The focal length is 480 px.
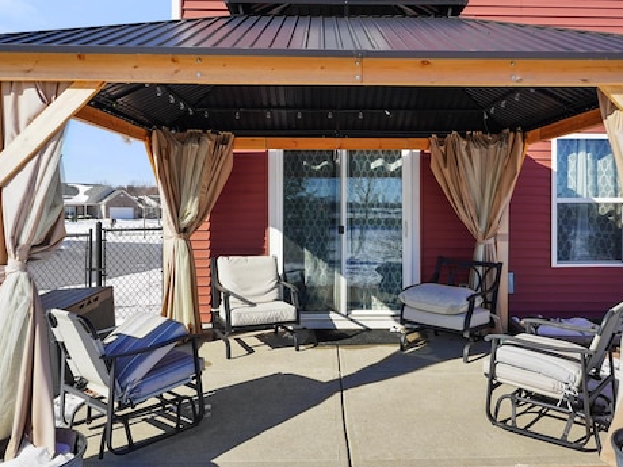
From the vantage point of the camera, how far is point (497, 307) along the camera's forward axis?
5.05 meters

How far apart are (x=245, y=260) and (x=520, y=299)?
3211 mm

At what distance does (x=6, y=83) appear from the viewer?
2.63m

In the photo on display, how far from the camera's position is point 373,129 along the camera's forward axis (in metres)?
5.34

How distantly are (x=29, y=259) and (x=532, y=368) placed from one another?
2997 millimetres

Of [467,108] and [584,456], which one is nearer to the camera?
[584,456]

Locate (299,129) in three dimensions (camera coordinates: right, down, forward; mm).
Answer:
(-124, -1187, 5409)

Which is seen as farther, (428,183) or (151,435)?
(428,183)

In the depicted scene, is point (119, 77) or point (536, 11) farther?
point (536, 11)

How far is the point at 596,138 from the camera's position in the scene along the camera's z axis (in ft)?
17.5

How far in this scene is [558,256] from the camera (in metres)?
5.52

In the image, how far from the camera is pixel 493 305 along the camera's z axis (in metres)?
4.96

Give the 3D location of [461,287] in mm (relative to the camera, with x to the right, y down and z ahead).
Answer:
(1594, 573, 5024)

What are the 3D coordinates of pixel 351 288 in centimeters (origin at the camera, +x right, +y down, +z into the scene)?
(49, 66, 573)

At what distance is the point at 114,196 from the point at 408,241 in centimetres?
4152

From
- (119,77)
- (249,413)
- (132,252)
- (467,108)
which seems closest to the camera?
(119,77)

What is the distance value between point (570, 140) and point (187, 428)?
4.98 meters

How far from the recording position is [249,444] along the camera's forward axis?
2.93 meters

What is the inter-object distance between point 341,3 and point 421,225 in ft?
8.61

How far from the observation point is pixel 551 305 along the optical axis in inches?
216

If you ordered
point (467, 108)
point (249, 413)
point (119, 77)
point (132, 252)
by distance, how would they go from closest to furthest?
point (119, 77) → point (249, 413) → point (467, 108) → point (132, 252)

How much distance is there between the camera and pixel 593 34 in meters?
3.10

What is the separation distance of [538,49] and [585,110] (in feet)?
5.29
